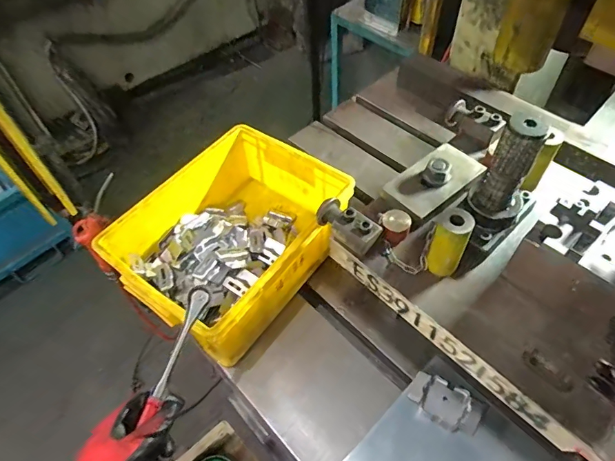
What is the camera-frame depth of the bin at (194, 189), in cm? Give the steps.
Opposite edges: (301, 150), (159, 318)
Physical size across the view ≈ 36.2 cm
Apparent size = √((301 − 159)² + (318 − 150)²) = 220 px
Focal length ≈ 420 px
Depth = focal length × physical size ÷ apparent size = 420 × 36.2 ÷ 220 = 69.1 cm
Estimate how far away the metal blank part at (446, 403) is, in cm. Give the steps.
Opposite edges: (411, 382), (479, 423)
Physical size across the view ≈ 10.6 cm
Apparent size = √((479 − 411)² + (423 − 382)²) = 79 px
Depth = focal length × physical size ÷ apparent size = 420 × 10.6 ÷ 79 = 56.4 cm
